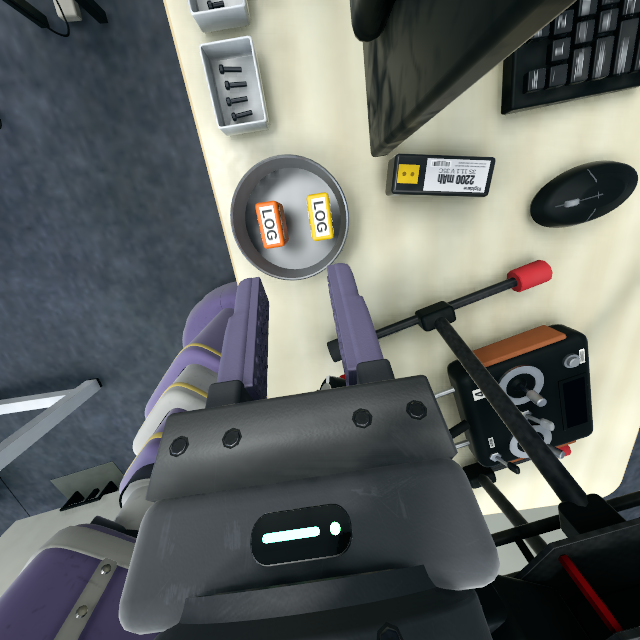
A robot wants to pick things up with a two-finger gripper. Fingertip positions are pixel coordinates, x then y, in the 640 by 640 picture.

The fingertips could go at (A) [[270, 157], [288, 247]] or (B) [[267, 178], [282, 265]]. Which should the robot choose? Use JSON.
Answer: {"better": "B", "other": "blocked"}

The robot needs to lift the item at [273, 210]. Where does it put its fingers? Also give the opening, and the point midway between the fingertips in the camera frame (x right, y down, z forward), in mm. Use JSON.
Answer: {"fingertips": [[253, 227], [295, 221]], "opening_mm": 43, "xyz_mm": [-46, -96, 273]}

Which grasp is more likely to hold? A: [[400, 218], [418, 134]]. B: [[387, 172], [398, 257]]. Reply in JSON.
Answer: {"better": "A", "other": "finger_hits_object"}

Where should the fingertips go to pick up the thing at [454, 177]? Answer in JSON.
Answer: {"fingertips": [[429, 207], [438, 147]]}

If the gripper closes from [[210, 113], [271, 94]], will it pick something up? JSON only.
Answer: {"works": true}

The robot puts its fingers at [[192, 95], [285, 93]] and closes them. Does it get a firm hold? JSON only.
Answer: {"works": true}

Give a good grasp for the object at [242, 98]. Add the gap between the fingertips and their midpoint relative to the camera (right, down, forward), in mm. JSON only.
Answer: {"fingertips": [[203, 99], [275, 87]], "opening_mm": 69, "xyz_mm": [-76, -214, 258]}

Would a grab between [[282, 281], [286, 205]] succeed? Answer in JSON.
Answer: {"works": false, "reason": "misses"}

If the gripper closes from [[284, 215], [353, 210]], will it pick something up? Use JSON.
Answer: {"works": false, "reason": "blocked"}

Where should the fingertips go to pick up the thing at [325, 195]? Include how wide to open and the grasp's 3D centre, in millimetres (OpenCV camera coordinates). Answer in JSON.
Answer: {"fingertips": [[298, 220], [339, 215]], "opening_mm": 42, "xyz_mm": [-1, -102, 272]}

